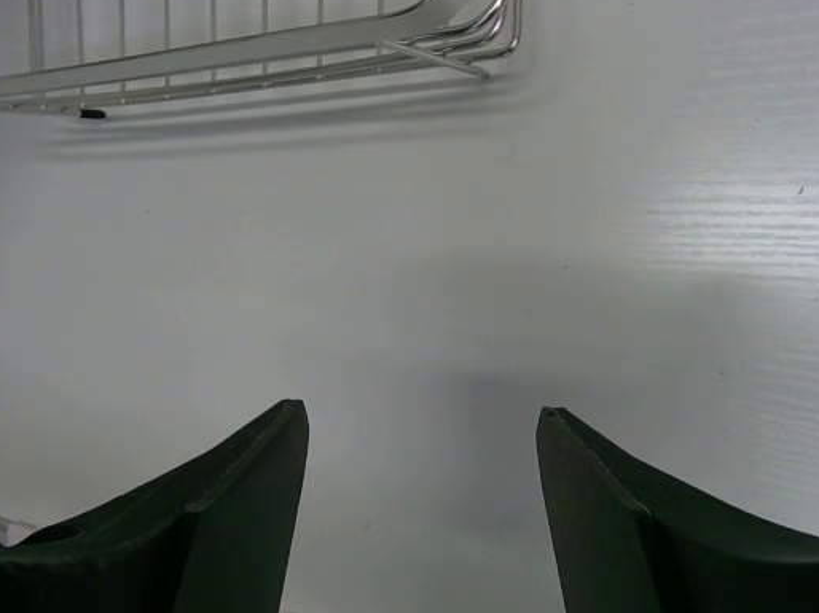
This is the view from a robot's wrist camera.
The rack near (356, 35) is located four inches from the end effector's fingertips.
